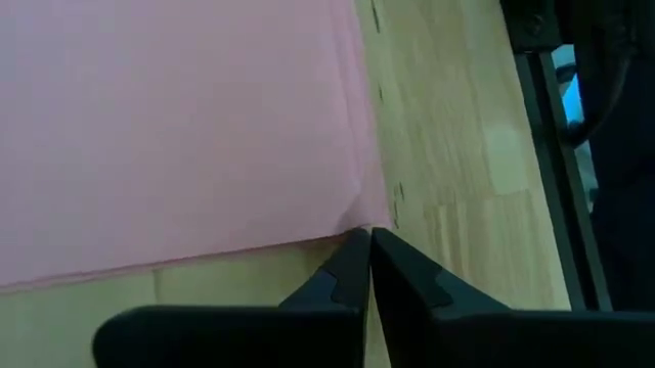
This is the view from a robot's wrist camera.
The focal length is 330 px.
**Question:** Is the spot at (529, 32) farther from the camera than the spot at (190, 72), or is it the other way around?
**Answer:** the spot at (529, 32)

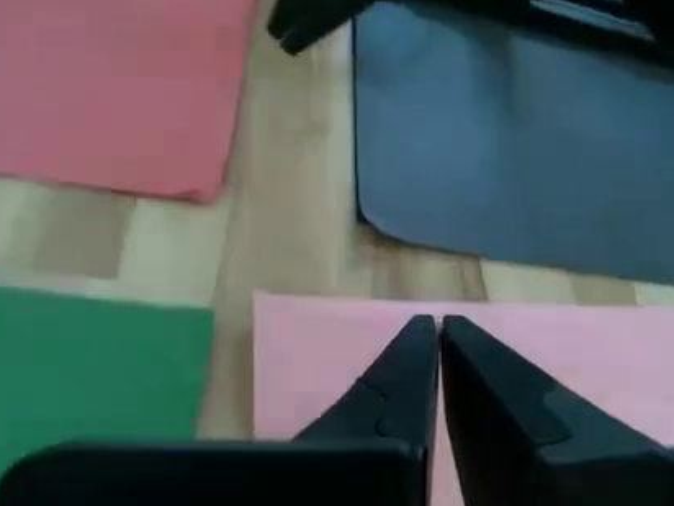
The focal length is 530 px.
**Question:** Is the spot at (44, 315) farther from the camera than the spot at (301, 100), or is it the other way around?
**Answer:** the spot at (301, 100)

